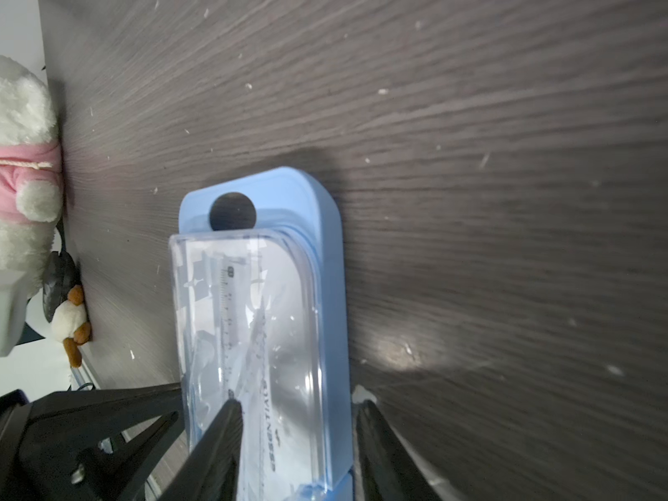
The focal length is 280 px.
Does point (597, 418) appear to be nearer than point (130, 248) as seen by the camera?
Yes

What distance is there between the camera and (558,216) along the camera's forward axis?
6.9 cm

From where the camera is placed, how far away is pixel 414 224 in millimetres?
88

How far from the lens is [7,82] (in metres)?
0.32

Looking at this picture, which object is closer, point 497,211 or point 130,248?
point 497,211

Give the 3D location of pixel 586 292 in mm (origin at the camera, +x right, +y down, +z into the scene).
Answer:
(55, 9, 68)

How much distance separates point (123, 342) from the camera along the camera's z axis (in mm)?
298

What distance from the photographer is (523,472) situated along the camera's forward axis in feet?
0.26

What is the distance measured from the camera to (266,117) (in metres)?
0.12

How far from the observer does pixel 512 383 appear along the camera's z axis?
7.8 cm

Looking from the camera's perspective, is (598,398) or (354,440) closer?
(598,398)

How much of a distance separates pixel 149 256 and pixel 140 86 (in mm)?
120

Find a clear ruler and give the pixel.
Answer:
(229, 312)

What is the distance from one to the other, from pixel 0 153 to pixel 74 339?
0.26m

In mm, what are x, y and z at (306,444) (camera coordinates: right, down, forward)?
(-10, 64, 98)

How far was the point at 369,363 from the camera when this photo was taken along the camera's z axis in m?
0.10

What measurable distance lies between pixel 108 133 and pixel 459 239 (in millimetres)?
321

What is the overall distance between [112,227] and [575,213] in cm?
35.6
